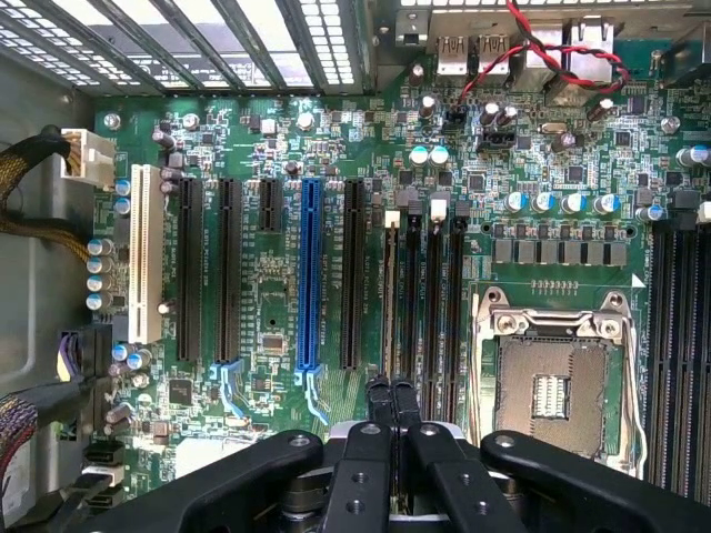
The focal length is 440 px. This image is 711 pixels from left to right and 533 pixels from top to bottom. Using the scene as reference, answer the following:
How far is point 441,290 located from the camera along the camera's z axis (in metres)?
0.207

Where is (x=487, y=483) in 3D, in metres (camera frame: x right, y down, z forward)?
(0.025, 0.040, 0.083)

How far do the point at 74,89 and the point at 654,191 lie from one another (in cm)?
28.3

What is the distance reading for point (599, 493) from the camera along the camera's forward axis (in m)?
0.082

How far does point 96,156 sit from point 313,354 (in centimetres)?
13.8

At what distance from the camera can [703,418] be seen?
0.648 feet

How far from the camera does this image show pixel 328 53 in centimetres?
16.9

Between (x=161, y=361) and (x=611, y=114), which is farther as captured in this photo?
(x=161, y=361)

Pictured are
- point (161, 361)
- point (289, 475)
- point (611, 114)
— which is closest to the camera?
point (289, 475)

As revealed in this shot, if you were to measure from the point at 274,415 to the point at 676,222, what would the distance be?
0.203 metres

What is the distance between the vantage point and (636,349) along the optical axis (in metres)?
0.203

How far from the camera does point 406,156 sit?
8.28 inches

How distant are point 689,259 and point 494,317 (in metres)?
0.091

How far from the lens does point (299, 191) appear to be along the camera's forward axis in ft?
0.705

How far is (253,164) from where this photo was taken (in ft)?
0.710

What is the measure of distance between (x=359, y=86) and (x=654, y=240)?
0.154m

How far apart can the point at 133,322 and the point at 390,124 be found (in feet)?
0.509

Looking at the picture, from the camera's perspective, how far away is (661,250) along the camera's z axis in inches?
7.69

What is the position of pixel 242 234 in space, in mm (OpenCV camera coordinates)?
(-56, -18, 218)

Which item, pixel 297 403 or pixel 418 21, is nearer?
pixel 418 21

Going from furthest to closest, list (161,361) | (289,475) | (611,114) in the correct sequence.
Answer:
(161,361), (611,114), (289,475)

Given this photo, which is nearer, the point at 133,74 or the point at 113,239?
the point at 133,74

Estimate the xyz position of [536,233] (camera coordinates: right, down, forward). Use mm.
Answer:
(85, -18, 205)
